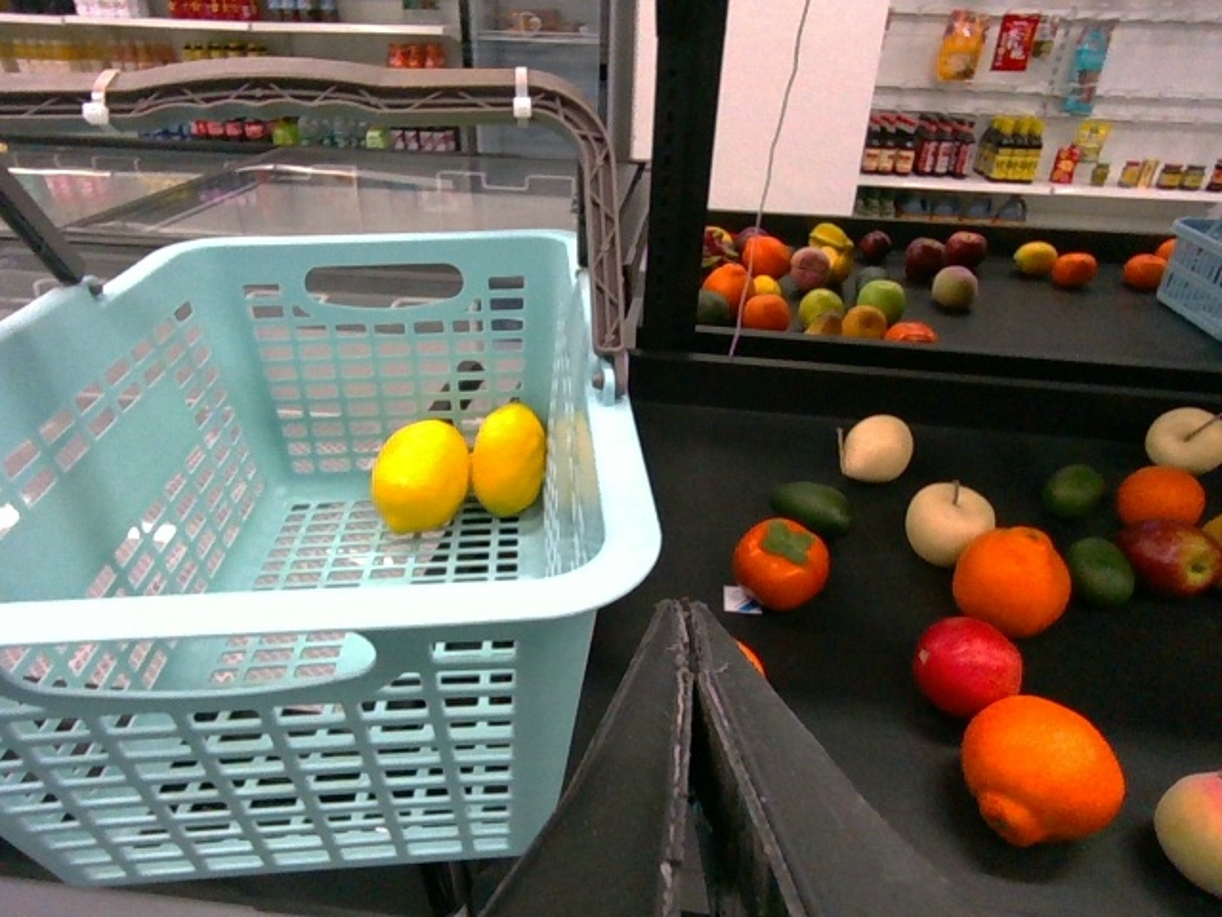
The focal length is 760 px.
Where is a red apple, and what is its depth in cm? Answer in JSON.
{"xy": [1173, 554], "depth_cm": 72.5}
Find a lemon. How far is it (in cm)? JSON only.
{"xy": [422, 469], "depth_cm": 50.6}
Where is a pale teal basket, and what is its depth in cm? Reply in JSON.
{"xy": [184, 491], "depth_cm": 45.8}
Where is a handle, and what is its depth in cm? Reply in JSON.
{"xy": [273, 86], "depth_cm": 28.9}
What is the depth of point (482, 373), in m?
0.550
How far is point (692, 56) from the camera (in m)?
0.862
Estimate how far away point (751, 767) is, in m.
0.069
